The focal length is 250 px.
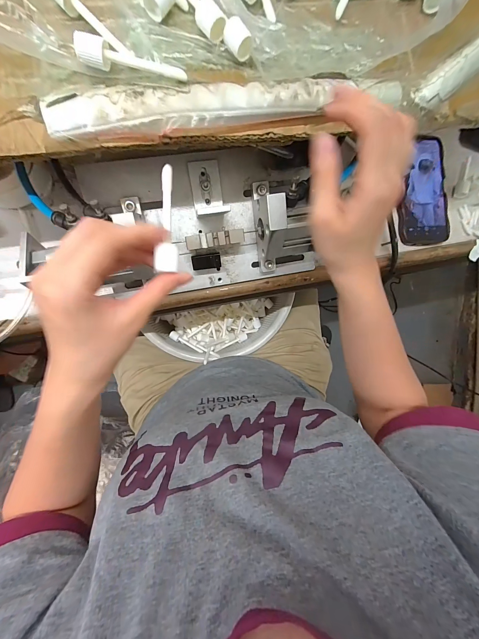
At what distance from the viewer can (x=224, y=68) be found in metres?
0.222

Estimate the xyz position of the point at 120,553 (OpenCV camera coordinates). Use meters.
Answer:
(-0.079, 0.154, 0.167)

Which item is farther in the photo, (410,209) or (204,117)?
(410,209)

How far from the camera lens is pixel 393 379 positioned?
0.944 ft

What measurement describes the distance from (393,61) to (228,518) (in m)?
0.421

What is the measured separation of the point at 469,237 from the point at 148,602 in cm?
59.3

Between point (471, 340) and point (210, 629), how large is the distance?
61.24 inches

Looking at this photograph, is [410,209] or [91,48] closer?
[91,48]

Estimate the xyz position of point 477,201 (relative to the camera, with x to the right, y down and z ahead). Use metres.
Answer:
(0.391, -0.194, 0.416)

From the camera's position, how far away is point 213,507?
19.1cm

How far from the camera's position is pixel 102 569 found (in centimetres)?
15.8

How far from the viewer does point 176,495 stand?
194 millimetres

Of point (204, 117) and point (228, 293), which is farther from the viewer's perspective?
point (228, 293)

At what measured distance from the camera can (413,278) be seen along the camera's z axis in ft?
4.064

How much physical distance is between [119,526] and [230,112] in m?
0.328

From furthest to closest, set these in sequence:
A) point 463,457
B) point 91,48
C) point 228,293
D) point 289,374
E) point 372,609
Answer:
point 289,374, point 228,293, point 463,457, point 91,48, point 372,609

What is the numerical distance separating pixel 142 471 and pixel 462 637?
0.214m

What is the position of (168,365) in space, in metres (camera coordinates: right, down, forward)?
(-0.140, 0.091, 0.501)

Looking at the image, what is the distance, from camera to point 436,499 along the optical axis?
0.167m

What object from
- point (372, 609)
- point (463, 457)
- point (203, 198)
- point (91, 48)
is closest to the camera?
point (372, 609)

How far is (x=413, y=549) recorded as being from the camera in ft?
0.500

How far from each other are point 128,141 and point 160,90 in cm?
4.6

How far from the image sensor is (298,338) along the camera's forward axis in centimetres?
53.7
